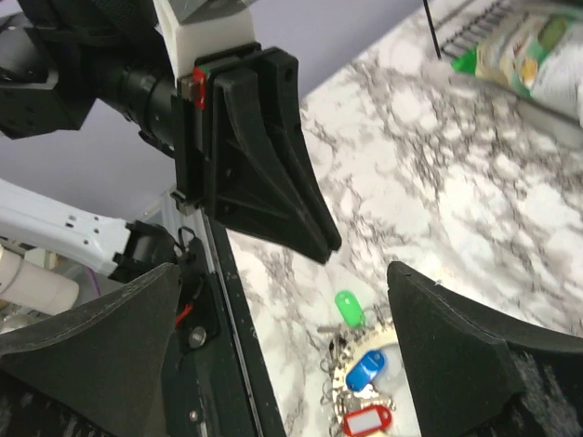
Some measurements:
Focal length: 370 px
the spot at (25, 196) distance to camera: 16.6 in
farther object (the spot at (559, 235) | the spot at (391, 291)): the spot at (559, 235)
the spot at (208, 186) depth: 8.8 in
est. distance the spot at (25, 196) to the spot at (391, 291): 17.7 in
